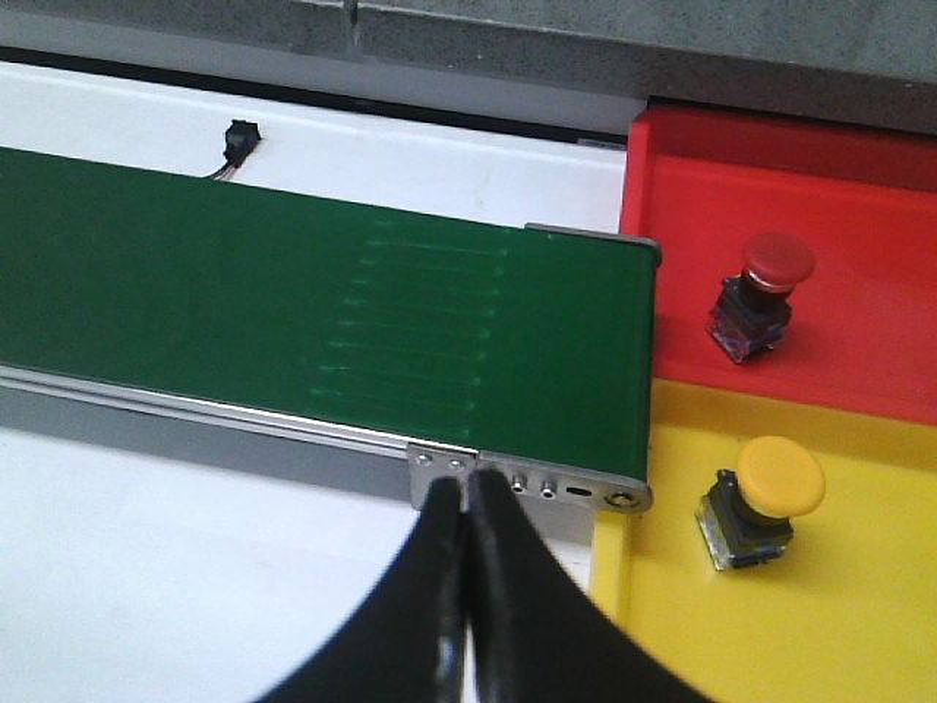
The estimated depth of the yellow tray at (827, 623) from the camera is 0.352 meters.
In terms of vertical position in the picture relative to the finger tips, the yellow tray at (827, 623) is further down.
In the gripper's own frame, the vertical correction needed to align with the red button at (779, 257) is 0.028 meters down.
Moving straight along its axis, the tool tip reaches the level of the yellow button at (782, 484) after 0.176 meters.
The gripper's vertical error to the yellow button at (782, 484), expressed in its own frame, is 0.101 meters down.
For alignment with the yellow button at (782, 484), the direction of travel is right.
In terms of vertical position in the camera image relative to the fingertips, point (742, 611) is further down.
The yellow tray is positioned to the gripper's right.
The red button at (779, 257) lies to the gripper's right.
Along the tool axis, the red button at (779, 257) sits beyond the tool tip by 0.286 meters.
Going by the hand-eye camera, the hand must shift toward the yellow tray down.
